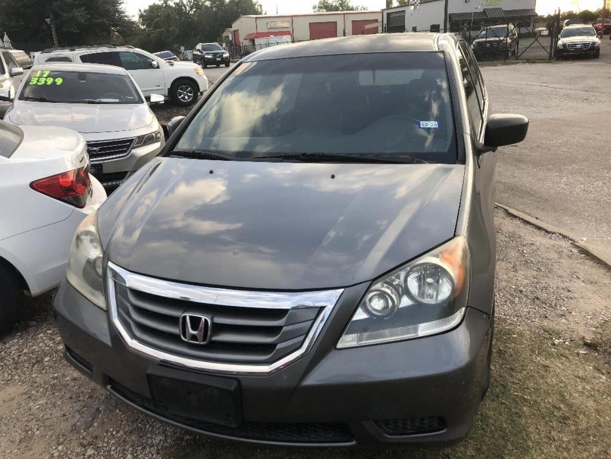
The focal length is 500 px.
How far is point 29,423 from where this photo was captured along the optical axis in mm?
2396

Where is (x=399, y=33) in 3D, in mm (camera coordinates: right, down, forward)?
(667, -1381, 3533)

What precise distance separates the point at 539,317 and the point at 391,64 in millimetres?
1808

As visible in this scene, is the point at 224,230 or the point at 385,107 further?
the point at 385,107

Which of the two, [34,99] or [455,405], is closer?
[455,405]

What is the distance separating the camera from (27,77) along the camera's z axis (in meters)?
7.07

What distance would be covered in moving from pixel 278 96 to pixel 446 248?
1.76 metres

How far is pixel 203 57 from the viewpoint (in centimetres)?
3334

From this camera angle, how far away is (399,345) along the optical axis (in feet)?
5.51

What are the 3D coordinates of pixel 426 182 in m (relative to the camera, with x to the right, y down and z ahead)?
(0.54, -0.21, 2.23)

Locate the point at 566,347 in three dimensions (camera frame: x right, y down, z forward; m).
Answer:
(1.46, 0.66, 2.80)

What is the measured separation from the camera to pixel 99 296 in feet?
6.66

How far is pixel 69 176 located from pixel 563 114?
32.8 ft

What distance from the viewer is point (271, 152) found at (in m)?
2.74

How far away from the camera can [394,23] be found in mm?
47406

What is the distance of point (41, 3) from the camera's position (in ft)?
138

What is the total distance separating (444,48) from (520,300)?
1.70 metres

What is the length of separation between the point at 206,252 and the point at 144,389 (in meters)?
0.55

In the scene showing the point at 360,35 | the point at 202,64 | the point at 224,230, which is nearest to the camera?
the point at 224,230

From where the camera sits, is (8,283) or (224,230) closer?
(224,230)

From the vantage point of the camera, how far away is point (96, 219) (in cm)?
236

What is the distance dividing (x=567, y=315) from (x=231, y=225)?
2.28 m

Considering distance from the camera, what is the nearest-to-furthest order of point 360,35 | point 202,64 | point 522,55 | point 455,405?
point 455,405
point 360,35
point 522,55
point 202,64
